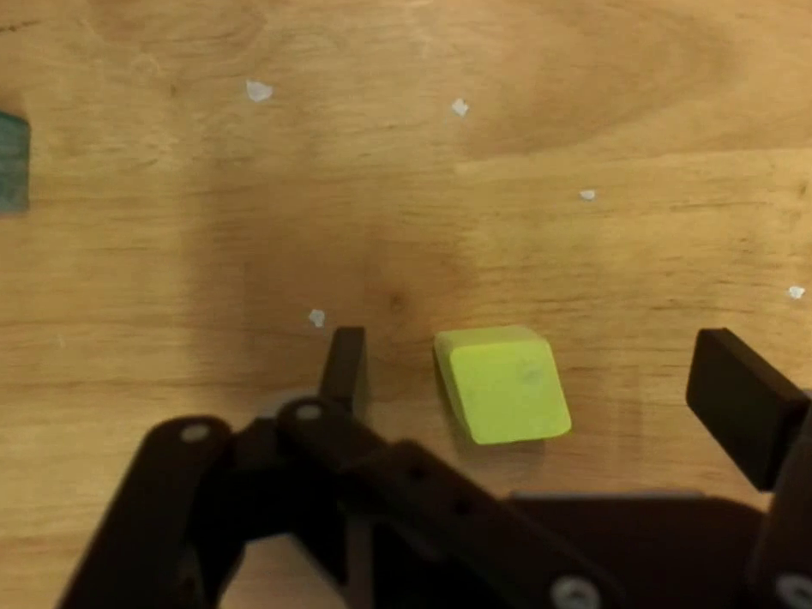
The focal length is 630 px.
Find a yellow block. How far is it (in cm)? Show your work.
Pixel: (510, 391)
Edges: (487, 328), (516, 442)
Size in pixels = √((516 - 487)² + (442 - 328)²) = 118 px
Actual size ≈ 3.7 cm
Distance from the camera = focal length × actual size / size in pixels = 630 × 3.7 / 118 = 19.8 cm
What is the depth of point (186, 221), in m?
0.201
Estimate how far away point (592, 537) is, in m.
0.086
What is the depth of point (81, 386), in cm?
20.2
